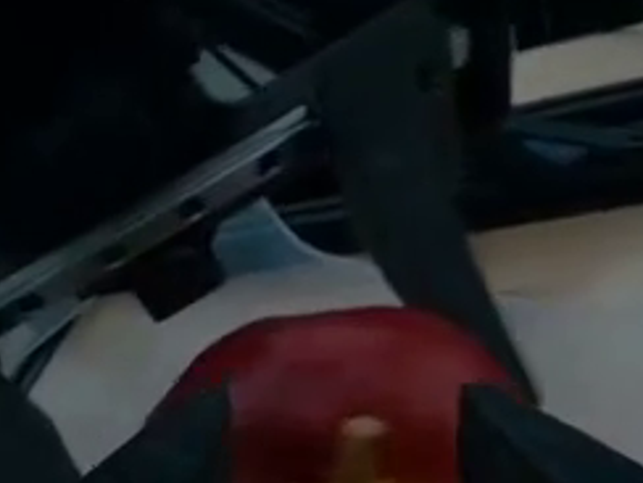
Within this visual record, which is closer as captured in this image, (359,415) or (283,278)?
(359,415)

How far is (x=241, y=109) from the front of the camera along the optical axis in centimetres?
17.2

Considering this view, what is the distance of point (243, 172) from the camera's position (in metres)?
0.174

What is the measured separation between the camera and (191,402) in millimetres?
97

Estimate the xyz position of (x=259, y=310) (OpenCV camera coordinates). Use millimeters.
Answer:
(-26, 29, 354)

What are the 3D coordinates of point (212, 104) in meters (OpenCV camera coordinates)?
(-0.022, -0.027, 0.172)

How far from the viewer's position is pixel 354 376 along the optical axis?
0.385 feet

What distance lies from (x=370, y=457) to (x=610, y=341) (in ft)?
0.620

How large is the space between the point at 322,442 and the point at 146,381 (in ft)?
0.789

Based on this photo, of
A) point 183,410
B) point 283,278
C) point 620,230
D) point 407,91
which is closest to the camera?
point 183,410

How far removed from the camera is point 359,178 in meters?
0.156

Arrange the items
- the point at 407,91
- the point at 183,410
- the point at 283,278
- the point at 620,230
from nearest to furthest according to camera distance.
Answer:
the point at 183,410 < the point at 407,91 < the point at 620,230 < the point at 283,278

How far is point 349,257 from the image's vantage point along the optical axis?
1.201 feet

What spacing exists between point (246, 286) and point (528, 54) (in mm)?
210

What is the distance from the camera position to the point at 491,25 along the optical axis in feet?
0.590

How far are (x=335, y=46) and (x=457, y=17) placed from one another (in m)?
0.028

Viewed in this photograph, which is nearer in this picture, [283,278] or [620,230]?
[620,230]

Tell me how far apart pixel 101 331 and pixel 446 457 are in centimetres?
29.9

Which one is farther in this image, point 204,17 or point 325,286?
point 325,286

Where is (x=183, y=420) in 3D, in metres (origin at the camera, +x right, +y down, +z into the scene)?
(-0.015, 0.019, 0.091)

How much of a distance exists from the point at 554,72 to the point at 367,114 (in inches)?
12.06

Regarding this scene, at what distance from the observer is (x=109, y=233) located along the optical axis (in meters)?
0.171

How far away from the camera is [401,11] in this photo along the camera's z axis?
0.541 feet
